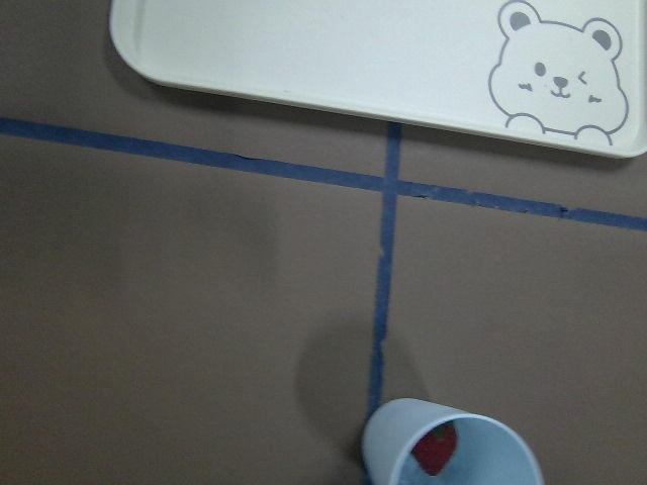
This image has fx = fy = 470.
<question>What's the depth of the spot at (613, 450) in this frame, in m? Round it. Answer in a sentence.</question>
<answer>The range from the camera to the spot at (613, 450) is 0.32 meters.</answer>
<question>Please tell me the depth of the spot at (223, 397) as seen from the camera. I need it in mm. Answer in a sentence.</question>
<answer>The camera is separated from the spot at (223, 397) by 282 millimeters.</answer>
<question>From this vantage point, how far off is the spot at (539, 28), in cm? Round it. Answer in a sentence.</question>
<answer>In camera coordinates, the spot at (539, 28) has a depth of 34 centimeters.</answer>
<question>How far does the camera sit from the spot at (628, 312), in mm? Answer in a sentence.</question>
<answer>Seen from the camera, the spot at (628, 312) lies at a depth of 334 millimeters.</answer>
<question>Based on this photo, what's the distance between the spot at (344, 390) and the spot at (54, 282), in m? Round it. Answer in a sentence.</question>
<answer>From the spot at (344, 390) to the spot at (54, 282) it is 0.18 meters.</answer>
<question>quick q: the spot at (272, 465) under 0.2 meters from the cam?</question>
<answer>no</answer>
